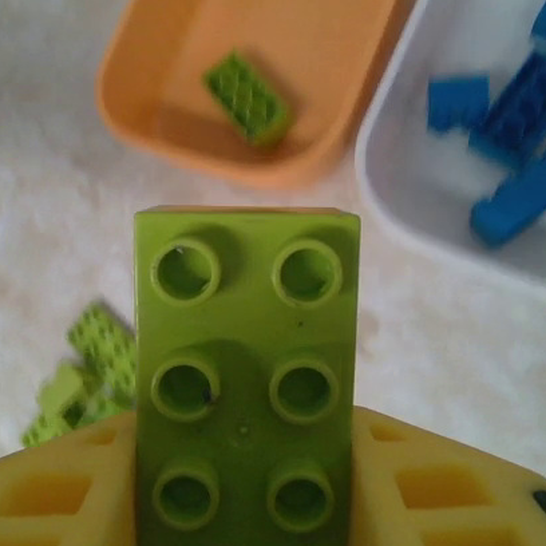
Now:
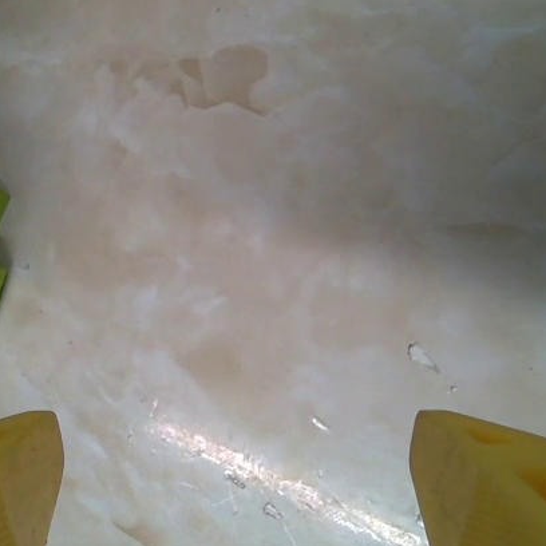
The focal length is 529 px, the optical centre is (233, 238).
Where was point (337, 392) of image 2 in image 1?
out of view
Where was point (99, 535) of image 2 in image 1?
out of view
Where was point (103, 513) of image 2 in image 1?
out of view
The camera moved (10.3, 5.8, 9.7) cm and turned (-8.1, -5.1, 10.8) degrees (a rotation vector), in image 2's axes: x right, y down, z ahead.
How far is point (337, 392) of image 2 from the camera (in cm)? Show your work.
In image 1: out of view, so can't triangulate
Depth by eye ≈ 18.8 cm
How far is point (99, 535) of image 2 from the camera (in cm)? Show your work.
In image 1: out of view, so can't triangulate
Depth by eye ≈ 22.5 cm
